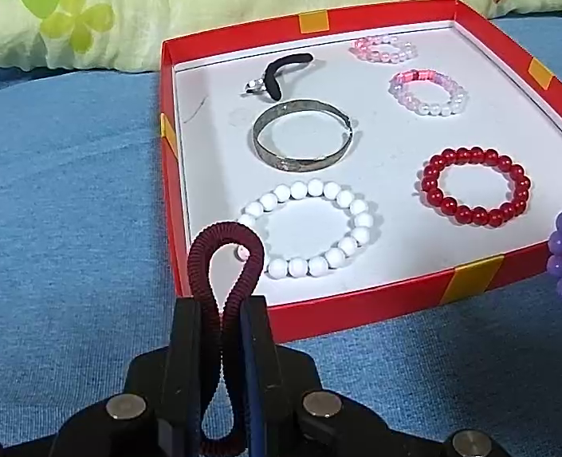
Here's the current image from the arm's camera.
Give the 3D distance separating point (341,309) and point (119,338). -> 4.1 inches.
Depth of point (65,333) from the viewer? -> 8.7 inches.
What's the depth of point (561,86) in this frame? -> 11.4 inches.
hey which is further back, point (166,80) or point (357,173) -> Point (166,80).
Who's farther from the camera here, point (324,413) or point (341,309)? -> Point (341,309).
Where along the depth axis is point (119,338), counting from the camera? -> 8.6 inches.
